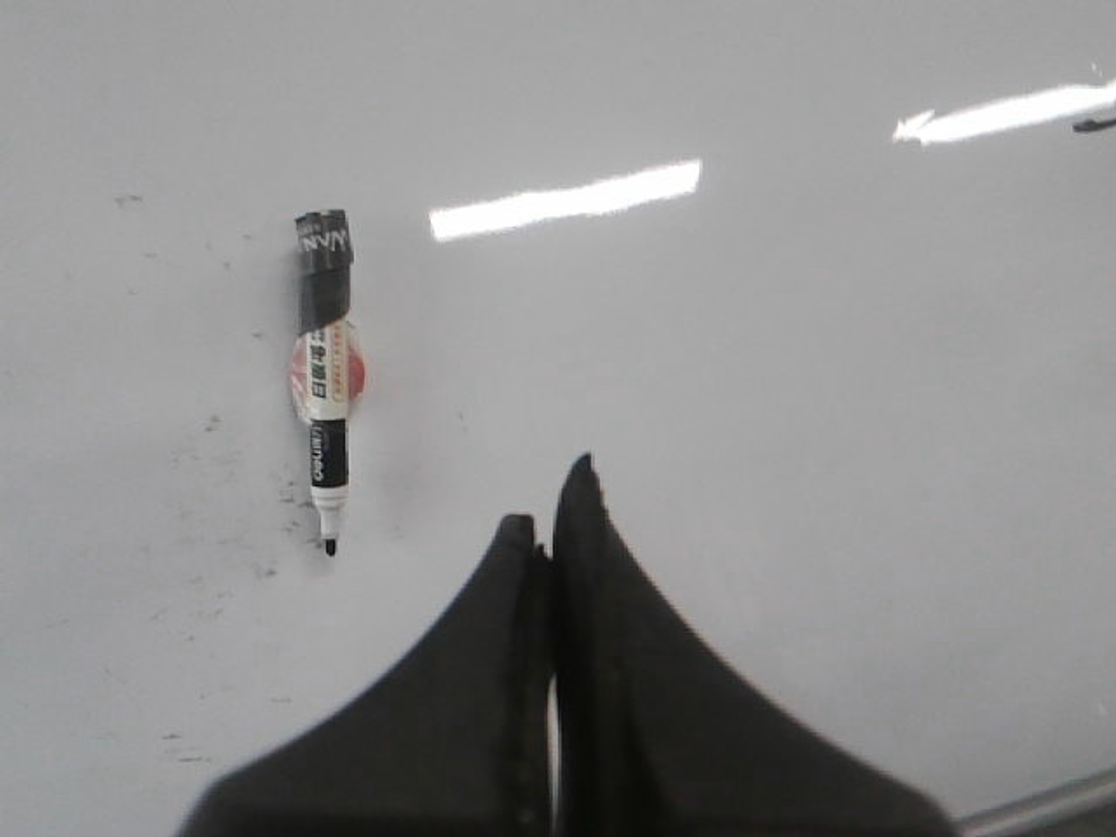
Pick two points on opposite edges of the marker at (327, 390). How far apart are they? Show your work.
True size ~ 14.1 cm
Edges: (324, 212), (330, 555)
Apparent size = sqrt((330 - 324)**2 + (555 - 212)**2) = 343 px
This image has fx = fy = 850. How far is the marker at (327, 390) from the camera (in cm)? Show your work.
Depth = focal length * true size / apparent size = 850 * 14.1 / 343 = 34.9 cm
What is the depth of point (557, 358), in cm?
38.7
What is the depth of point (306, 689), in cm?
38.4
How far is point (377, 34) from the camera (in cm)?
35.4
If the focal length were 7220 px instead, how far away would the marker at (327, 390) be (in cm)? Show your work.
Depth = focal length * true size / apparent size = 7220 * 14.1 / 343 = 296.8 cm
